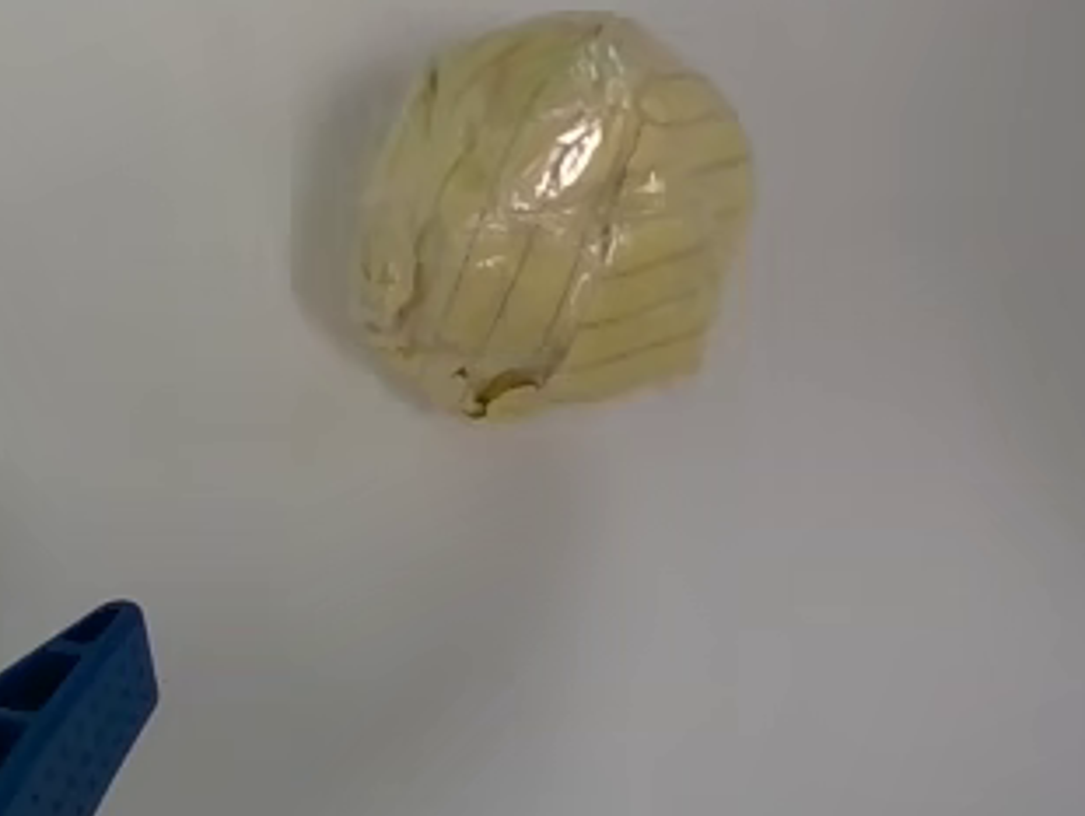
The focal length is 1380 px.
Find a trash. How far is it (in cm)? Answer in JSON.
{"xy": [558, 211], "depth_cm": 20.3}
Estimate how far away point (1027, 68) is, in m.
0.324
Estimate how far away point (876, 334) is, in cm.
28.6
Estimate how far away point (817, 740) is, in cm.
25.8
